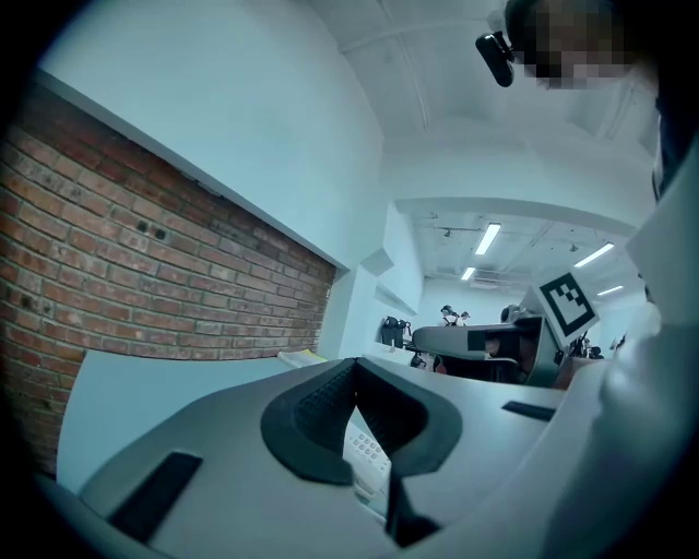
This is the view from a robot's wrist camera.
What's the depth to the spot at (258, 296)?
Approx. 0.75 m
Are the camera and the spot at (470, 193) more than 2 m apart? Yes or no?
No
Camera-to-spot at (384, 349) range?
Approx. 1.77 m
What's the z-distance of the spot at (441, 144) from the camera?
Approx. 1.28 m
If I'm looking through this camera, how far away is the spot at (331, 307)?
Approx. 1.24 m
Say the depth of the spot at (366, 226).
Approx. 1.28 m
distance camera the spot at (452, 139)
Approx. 1.24 m
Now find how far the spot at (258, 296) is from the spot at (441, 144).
Approx. 2.06 m
